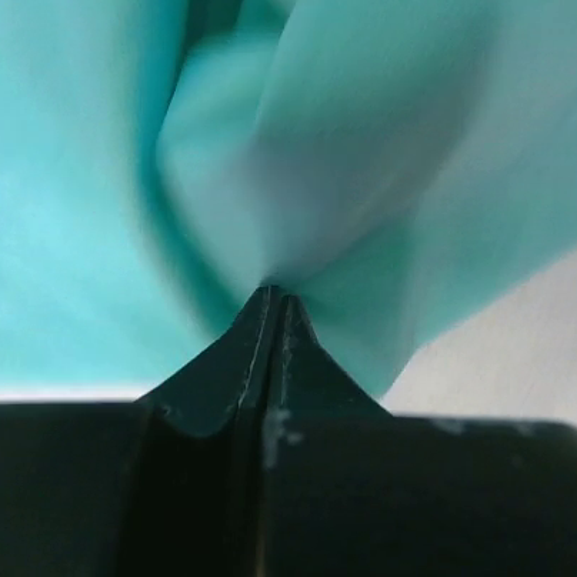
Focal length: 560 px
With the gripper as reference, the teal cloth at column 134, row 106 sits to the left.
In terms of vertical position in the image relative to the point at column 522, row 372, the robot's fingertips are further up.
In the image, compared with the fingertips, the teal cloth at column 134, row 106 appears higher.
